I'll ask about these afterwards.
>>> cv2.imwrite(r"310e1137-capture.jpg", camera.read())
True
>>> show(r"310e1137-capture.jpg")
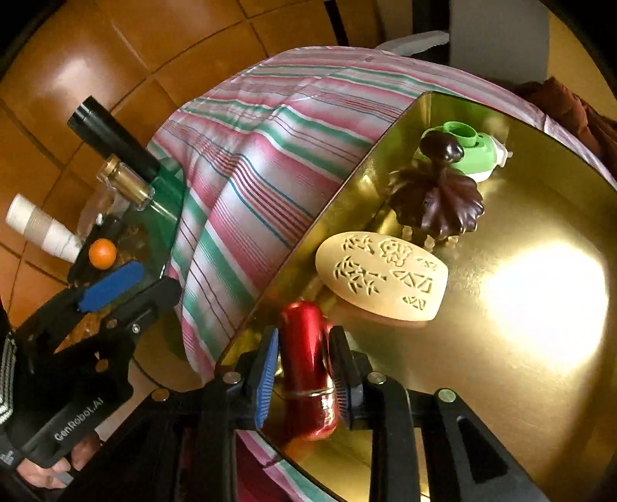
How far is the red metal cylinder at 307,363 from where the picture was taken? 11.2 cm
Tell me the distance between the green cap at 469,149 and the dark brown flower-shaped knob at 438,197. 6.2 cm
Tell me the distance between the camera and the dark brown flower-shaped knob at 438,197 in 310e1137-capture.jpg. 10.9 cm
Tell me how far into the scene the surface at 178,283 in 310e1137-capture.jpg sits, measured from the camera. 12.4 cm
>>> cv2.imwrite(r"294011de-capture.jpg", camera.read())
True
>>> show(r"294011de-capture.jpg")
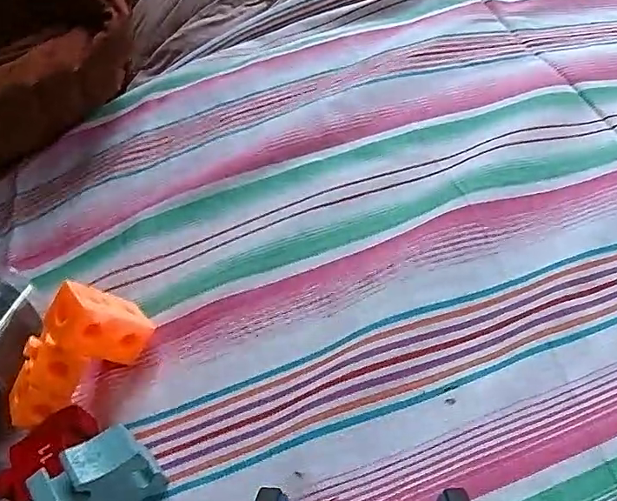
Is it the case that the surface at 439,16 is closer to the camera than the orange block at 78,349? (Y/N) N
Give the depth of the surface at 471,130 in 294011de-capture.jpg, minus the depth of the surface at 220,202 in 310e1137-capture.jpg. 4.0 cm
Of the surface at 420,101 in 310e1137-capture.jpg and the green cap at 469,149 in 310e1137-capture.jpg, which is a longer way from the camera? the surface at 420,101 in 310e1137-capture.jpg
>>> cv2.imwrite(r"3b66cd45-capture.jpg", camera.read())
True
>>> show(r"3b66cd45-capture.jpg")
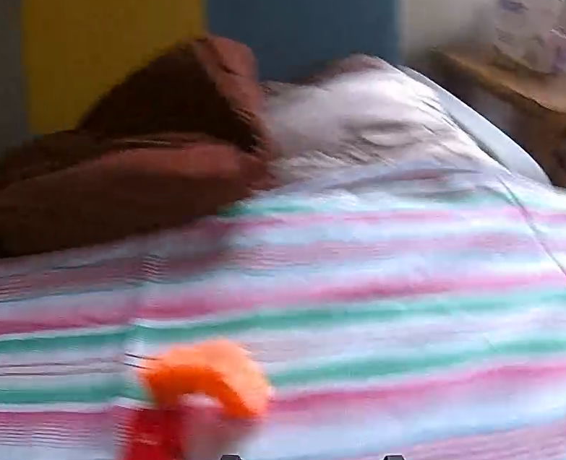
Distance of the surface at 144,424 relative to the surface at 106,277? 15.5 cm
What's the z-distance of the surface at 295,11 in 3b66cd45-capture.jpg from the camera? 79.0 cm
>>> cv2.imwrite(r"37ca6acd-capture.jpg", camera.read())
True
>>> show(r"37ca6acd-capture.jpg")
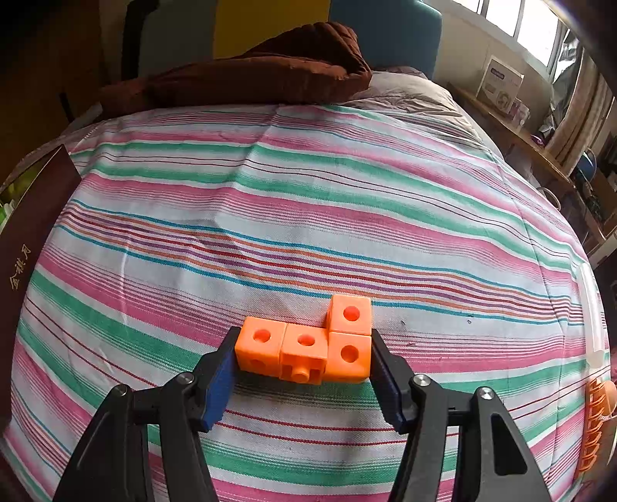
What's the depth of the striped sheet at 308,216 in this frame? 16.2 cm
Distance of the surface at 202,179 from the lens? 17.3 cm
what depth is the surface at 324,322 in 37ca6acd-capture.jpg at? 12.5 cm
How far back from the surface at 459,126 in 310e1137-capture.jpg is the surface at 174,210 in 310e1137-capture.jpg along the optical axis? 13.6 cm
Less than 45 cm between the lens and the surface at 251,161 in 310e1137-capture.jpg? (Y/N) Y
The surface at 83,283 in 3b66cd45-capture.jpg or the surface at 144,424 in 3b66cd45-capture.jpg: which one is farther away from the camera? the surface at 83,283 in 3b66cd45-capture.jpg
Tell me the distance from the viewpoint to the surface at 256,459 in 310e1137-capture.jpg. 12.7 cm
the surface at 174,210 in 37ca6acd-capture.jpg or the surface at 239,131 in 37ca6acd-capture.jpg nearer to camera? the surface at 174,210 in 37ca6acd-capture.jpg
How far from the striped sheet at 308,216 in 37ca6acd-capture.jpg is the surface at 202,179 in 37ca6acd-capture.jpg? 9.5 cm
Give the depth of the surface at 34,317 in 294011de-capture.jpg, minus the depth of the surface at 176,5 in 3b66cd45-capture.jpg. -56.2 cm
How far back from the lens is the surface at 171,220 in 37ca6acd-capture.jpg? 15.0 cm
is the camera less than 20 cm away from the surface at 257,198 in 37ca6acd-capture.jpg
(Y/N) Y
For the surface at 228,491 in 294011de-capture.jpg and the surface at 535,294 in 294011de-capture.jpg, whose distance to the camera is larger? the surface at 535,294 in 294011de-capture.jpg
